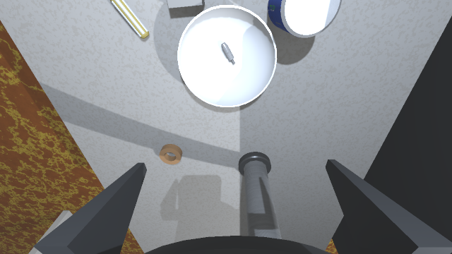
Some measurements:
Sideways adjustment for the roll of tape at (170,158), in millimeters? left 165
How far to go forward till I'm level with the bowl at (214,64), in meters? 0.301
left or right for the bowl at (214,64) left
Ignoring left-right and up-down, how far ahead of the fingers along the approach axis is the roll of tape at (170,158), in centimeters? 29.8
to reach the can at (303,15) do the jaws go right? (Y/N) Y.
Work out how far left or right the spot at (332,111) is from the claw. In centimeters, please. right 23.5
